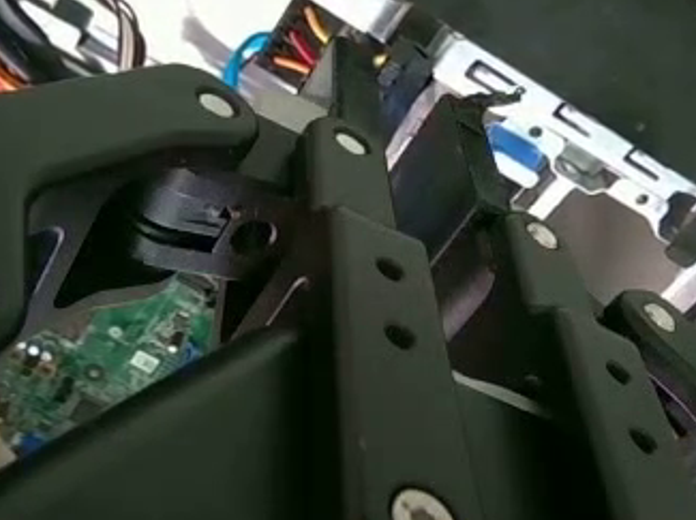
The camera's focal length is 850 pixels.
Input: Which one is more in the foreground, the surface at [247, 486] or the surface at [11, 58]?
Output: the surface at [247, 486]
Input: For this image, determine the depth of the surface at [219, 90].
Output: 4.4 inches
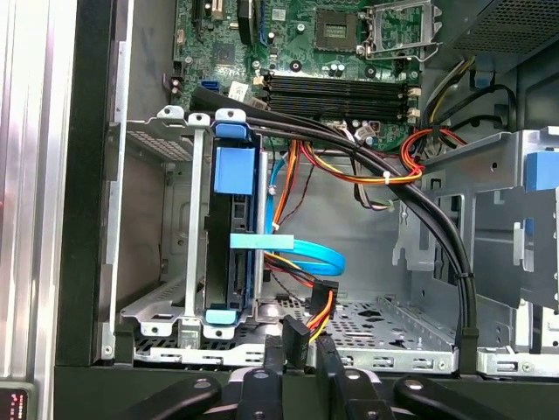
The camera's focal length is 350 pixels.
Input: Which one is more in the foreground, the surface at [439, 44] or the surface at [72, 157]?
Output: the surface at [72, 157]
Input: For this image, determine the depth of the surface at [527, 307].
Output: 7.7 inches
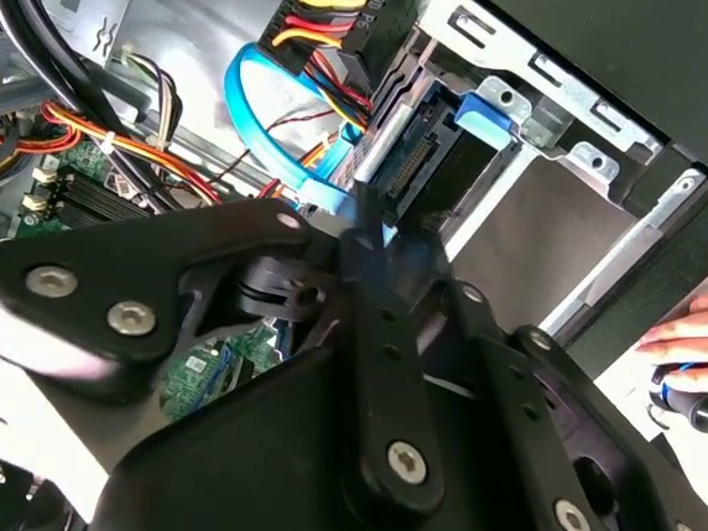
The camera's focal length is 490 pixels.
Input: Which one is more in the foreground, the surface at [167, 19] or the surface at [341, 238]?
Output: the surface at [341, 238]
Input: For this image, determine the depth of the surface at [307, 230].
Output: 4.4 inches
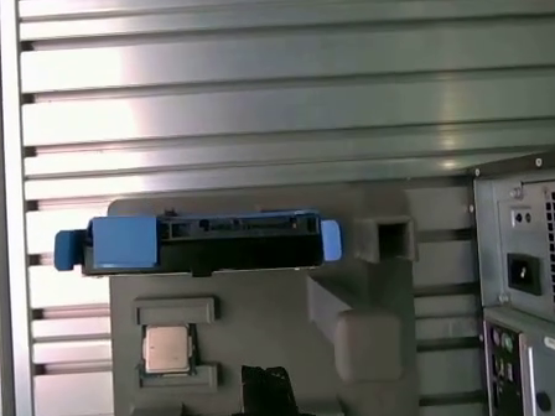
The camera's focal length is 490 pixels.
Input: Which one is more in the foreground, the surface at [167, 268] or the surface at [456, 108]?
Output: the surface at [167, 268]
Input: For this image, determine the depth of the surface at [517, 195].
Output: 13.1 inches
